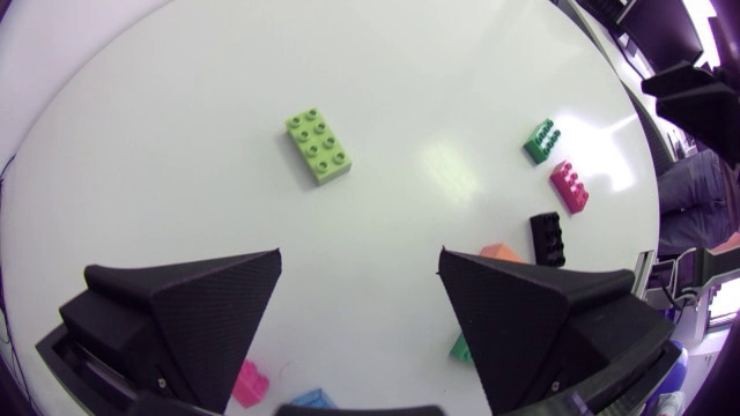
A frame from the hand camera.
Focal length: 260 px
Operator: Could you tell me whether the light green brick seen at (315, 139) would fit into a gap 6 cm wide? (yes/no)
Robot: Yes
